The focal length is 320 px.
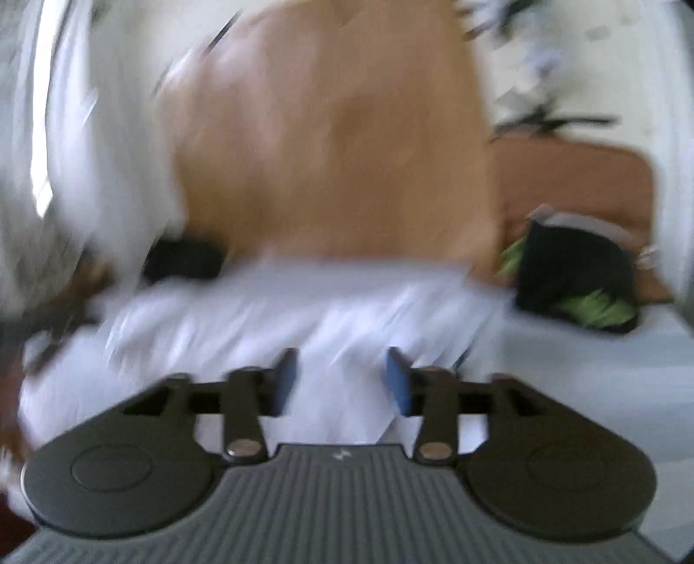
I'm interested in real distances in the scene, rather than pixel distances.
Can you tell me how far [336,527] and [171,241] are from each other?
77.4 cm

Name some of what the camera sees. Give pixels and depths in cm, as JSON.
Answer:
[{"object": "brown cushion", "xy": [572, 182], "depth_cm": 40.7}, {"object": "white cotton T-shirt", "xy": [303, 329], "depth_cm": 38.9}]

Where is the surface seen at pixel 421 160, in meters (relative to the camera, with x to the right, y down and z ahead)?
(0.135, -0.215, 0.516)

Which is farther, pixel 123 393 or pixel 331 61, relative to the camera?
pixel 331 61

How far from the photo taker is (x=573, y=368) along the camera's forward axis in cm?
24.0

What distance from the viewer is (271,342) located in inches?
14.52

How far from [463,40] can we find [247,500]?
60.1 centimetres

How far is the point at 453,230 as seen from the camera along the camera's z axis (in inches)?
21.07

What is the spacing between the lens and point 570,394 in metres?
0.21

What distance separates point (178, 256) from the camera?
2.147ft

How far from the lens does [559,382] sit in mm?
231

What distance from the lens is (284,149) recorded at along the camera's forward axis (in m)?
0.61

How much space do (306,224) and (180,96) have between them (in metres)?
0.51

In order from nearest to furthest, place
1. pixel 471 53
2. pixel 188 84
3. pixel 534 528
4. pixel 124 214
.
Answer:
pixel 534 528 → pixel 471 53 → pixel 188 84 → pixel 124 214

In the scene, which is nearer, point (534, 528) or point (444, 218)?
point (534, 528)

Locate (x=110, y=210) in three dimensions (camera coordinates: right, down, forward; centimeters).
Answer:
(-71.9, -23.2, 79.8)

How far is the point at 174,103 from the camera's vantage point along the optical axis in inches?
26.82

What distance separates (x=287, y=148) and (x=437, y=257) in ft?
1.20
